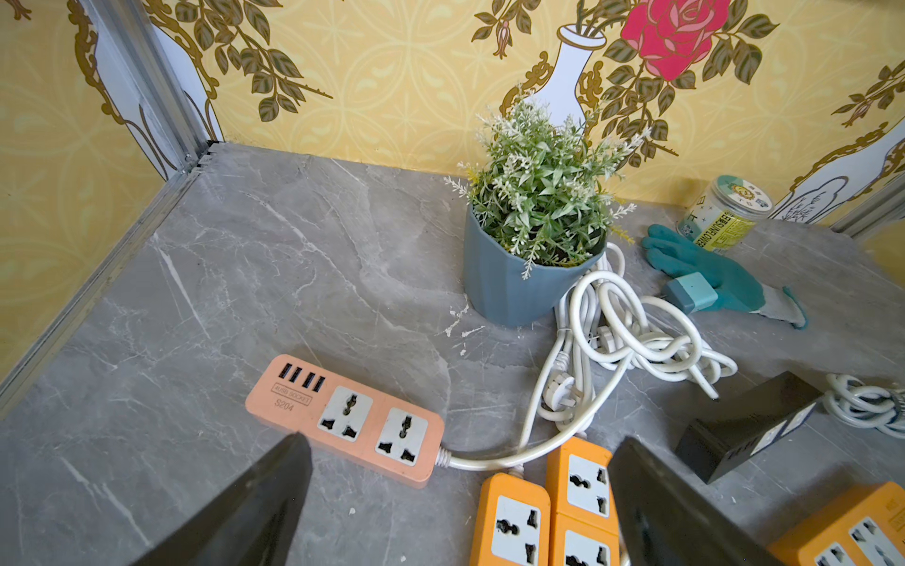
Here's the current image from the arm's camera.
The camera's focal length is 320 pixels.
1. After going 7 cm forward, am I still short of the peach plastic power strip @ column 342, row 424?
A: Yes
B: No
A
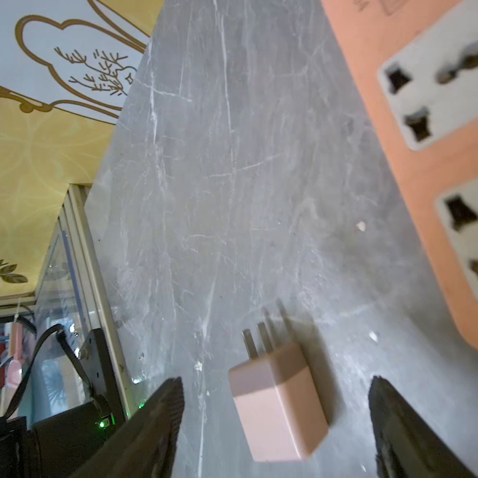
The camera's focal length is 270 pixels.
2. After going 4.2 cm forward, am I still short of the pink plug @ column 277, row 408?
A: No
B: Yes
A
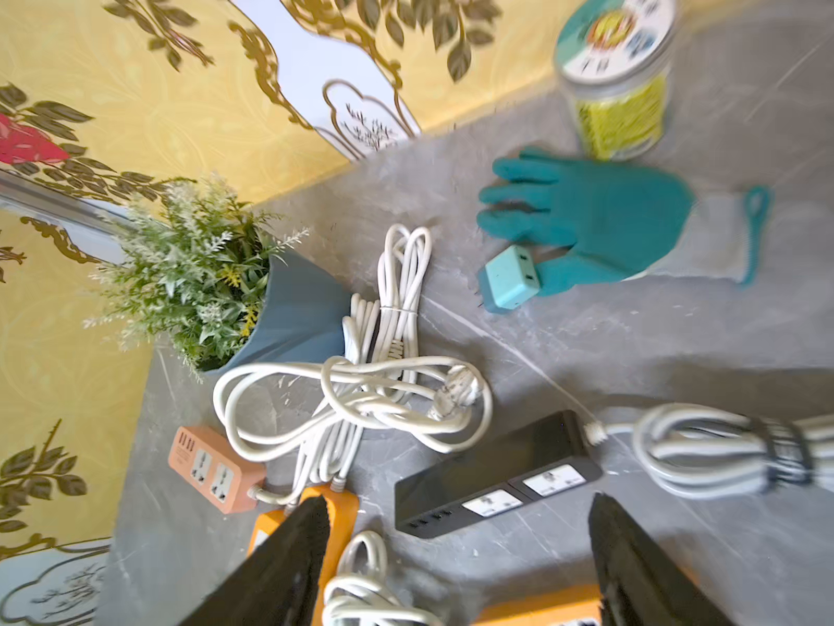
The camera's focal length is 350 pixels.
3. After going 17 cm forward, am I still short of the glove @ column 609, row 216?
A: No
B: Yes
B
